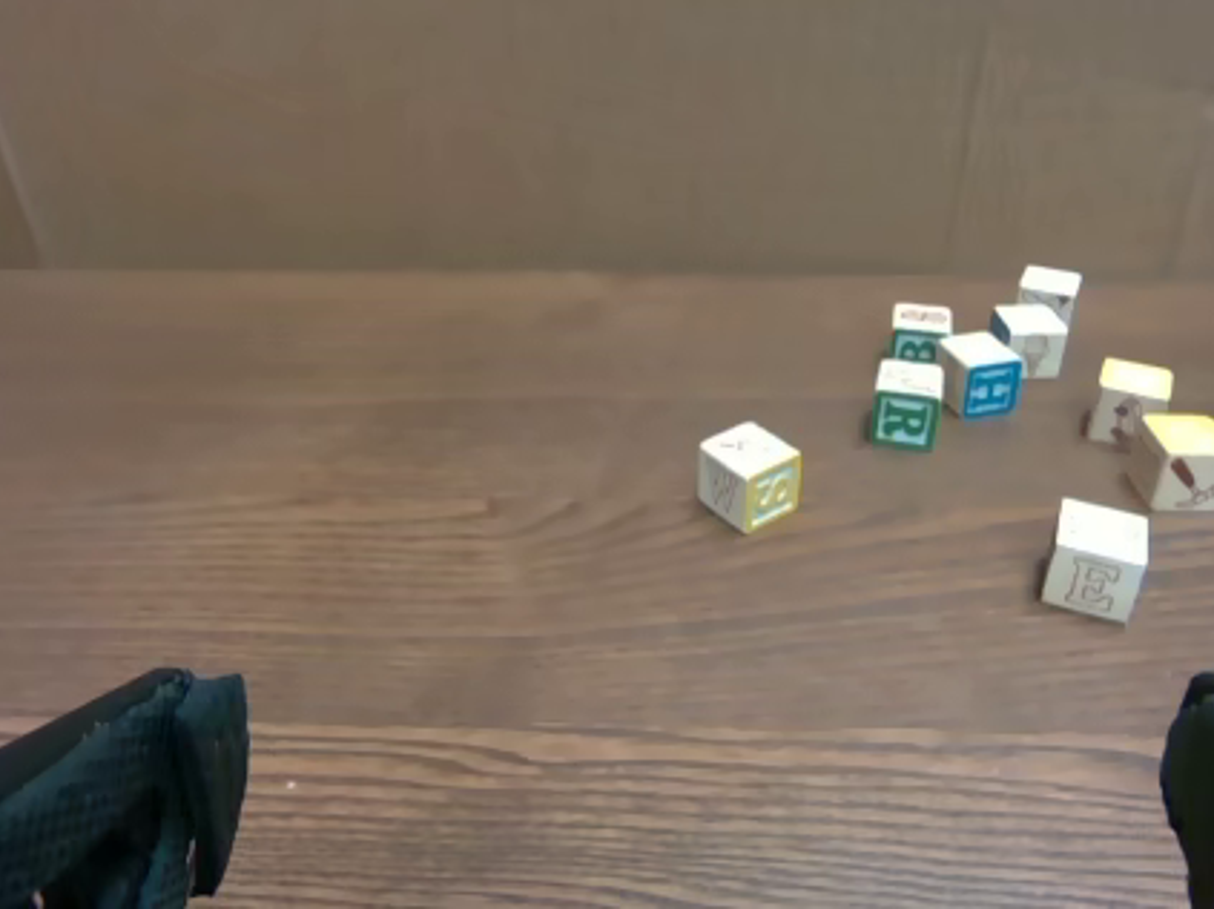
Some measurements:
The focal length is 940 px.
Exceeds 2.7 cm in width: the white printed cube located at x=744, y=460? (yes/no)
yes
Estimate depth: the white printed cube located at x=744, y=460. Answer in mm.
380 mm
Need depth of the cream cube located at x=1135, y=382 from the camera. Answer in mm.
432 mm
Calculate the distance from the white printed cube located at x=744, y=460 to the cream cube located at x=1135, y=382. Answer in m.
0.196 m
